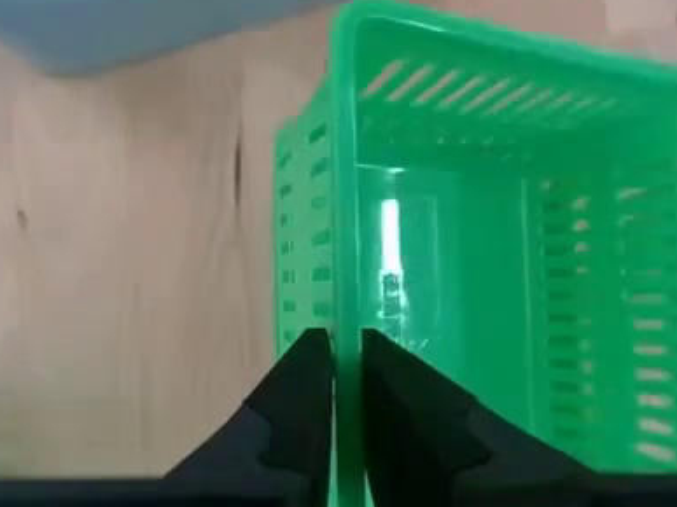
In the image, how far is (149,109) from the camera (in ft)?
0.74

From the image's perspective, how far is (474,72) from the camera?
144 millimetres

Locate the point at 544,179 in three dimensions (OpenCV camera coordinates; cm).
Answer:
(6.9, -2.5, 19.8)

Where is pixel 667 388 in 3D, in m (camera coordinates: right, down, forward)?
(0.088, 0.037, 0.159)

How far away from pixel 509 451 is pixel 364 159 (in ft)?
0.44

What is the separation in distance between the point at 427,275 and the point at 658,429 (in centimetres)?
7.9

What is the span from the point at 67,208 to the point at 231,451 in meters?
0.19

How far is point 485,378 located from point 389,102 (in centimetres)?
10.2

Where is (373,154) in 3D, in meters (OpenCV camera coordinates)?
(0.011, -0.032, 0.184)

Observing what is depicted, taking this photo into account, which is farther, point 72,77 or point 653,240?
point 72,77

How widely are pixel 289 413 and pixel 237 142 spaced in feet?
0.56

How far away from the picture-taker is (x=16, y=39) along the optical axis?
0.19 m

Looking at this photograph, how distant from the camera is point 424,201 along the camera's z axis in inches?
7.67

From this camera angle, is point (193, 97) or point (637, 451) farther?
point (193, 97)

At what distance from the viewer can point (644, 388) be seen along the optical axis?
0.541 feet

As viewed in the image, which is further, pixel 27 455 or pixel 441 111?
pixel 27 455

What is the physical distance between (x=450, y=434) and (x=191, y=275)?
16.6 centimetres

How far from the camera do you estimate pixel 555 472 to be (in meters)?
0.06

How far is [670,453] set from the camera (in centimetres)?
16.0

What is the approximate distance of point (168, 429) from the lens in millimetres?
211

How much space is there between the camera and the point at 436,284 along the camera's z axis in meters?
0.20
